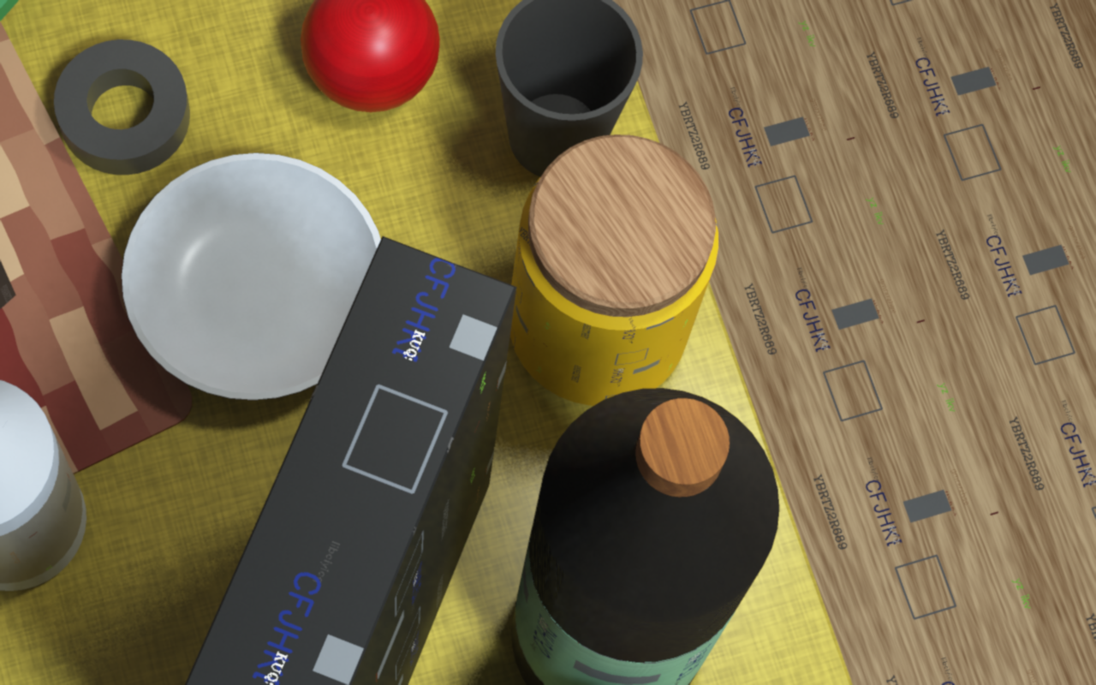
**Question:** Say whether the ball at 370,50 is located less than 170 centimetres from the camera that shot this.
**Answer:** yes

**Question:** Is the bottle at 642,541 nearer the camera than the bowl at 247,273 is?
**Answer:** yes

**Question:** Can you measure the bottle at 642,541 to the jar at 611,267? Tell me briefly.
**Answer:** They're about 20.2 centimetres apart.

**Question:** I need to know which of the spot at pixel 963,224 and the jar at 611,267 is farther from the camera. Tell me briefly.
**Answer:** The spot at pixel 963,224 is further away.

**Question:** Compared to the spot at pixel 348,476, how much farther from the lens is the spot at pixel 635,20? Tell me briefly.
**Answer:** 141.7 centimetres.

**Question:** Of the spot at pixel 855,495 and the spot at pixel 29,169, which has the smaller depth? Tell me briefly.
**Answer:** The nearer one is the spot at pixel 29,169.

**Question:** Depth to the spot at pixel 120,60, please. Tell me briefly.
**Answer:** It's 114.5 centimetres away.

